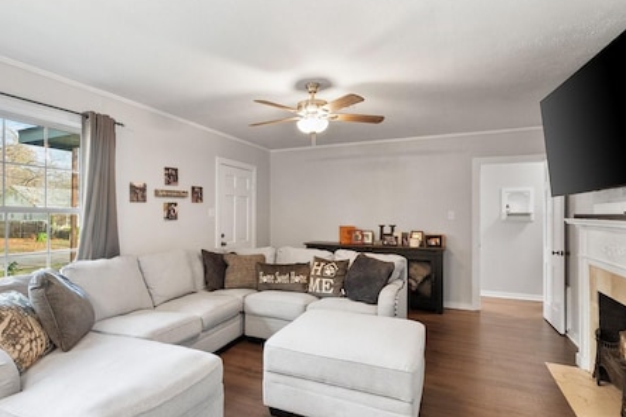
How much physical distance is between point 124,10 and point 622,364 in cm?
387

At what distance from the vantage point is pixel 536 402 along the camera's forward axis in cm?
276

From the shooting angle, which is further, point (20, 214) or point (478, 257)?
point (478, 257)

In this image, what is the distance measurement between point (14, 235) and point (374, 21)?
9.82 feet

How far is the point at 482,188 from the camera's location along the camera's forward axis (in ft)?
20.8

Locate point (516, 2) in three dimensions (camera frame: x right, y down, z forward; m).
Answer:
(1.05, -1.08, 2.18)

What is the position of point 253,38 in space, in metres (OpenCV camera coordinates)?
(-0.39, -1.07, 2.42)

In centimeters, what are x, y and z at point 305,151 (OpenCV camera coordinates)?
(-16, -91, 618)

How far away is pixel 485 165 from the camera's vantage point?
5.77 metres

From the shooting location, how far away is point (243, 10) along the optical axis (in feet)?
6.88

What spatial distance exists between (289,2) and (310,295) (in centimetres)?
271

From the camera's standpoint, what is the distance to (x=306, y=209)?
20.3 feet

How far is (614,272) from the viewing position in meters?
2.79

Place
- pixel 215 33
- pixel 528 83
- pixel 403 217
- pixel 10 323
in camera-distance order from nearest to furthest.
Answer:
pixel 10 323, pixel 215 33, pixel 528 83, pixel 403 217

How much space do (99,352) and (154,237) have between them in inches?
80.8

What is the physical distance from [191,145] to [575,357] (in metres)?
4.41

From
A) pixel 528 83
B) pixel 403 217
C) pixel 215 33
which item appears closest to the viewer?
pixel 215 33

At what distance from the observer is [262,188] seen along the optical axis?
616 cm

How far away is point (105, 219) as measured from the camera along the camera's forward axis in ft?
10.5

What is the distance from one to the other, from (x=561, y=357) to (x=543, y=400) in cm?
106

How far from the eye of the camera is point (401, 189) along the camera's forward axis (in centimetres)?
566

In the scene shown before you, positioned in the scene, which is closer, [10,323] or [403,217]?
[10,323]

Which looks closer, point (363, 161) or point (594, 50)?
point (594, 50)
